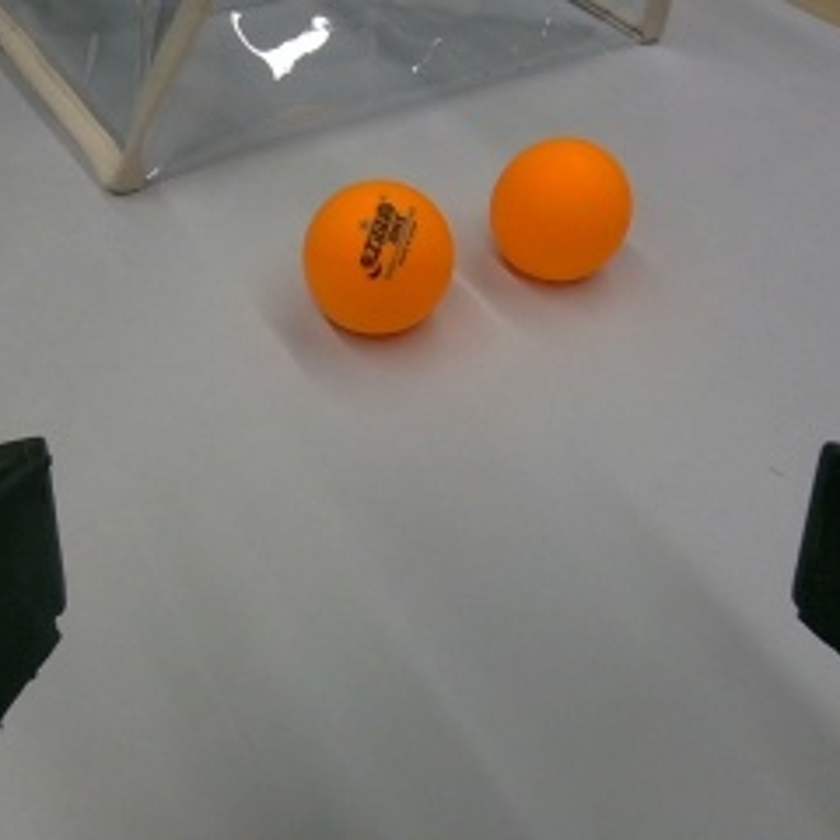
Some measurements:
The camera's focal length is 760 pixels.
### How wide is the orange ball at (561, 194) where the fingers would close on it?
38 mm

